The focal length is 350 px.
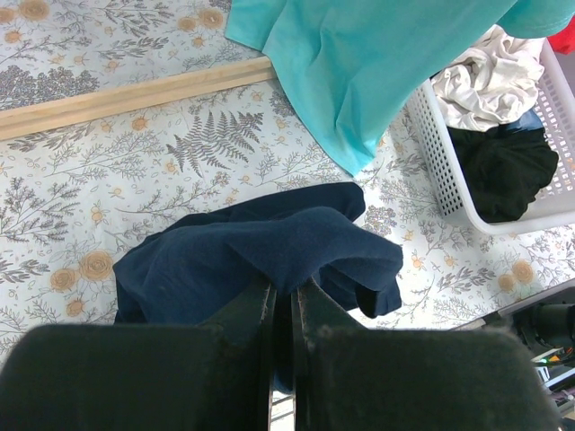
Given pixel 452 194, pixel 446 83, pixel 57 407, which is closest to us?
pixel 57 407

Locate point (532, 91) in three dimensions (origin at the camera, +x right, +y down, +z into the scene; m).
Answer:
(0.378, -0.202, 0.538)

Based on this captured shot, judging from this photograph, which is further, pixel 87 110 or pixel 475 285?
pixel 475 285

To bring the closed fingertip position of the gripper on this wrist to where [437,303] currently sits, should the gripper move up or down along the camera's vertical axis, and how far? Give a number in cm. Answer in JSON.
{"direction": "down", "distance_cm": 10.9}

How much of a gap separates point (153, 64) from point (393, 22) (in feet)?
1.18

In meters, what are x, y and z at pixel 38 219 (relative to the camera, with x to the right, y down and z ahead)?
(-0.324, -0.001, 0.444)

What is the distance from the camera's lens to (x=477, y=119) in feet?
1.76

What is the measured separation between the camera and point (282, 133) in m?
0.55

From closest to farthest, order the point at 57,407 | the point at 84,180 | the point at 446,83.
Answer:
the point at 57,407 → the point at 84,180 → the point at 446,83

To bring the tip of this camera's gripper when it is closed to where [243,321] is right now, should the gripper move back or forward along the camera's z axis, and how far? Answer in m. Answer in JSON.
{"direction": "back", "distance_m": 0.068}

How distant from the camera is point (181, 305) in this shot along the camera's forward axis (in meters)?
0.15

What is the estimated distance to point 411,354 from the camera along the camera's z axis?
0.03 m

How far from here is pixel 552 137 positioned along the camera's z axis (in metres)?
0.58

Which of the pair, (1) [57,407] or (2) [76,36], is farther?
(2) [76,36]

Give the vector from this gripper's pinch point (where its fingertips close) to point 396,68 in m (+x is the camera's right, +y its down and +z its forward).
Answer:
(0.128, -0.195, 0.255)

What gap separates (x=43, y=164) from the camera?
0.46 meters

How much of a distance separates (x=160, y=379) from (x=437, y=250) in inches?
22.73

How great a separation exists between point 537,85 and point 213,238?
0.68 m

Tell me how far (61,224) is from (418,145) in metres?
0.55

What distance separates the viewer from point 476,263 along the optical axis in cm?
56.2

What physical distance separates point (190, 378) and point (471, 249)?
617mm

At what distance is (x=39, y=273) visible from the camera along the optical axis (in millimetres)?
429

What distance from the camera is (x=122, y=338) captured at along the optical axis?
0.03 m

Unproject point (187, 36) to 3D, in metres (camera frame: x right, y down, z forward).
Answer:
(-0.166, -0.299, 0.561)

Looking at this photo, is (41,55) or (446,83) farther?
(446,83)

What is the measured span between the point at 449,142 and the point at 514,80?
0.543ft

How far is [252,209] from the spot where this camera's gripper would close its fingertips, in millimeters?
353
